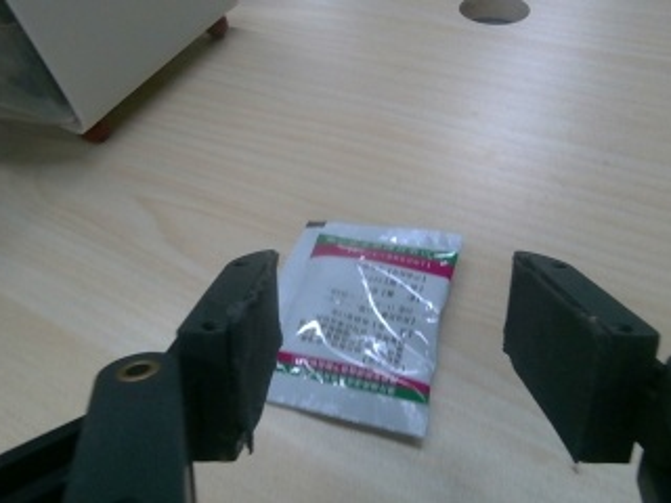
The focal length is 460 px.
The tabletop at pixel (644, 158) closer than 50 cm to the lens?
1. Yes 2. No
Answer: 1. Yes
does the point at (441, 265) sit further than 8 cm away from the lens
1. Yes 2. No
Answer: 1. Yes
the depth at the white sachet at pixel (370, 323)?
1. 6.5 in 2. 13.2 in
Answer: 1. 6.5 in
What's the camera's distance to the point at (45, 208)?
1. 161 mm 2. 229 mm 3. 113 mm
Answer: 2. 229 mm
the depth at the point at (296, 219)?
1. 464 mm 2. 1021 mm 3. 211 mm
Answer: 3. 211 mm
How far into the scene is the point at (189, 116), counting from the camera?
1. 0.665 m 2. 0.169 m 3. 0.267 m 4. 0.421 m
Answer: 3. 0.267 m
